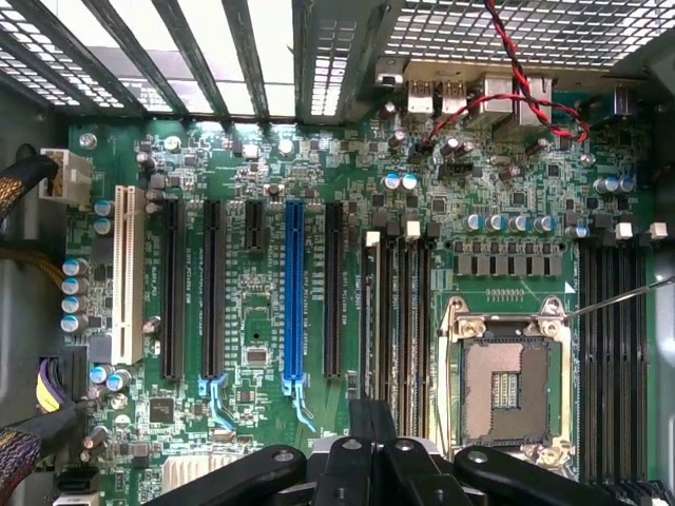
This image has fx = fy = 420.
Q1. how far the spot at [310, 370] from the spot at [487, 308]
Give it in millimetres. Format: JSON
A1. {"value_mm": 102}

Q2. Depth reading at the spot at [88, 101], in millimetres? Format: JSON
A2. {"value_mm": 193}

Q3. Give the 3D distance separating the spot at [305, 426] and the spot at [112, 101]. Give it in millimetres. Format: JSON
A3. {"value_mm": 186}

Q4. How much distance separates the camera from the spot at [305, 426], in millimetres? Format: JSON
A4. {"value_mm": 218}

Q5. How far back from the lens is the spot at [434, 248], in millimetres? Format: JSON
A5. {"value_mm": 212}

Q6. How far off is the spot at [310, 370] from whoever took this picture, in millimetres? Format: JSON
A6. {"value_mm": 219}

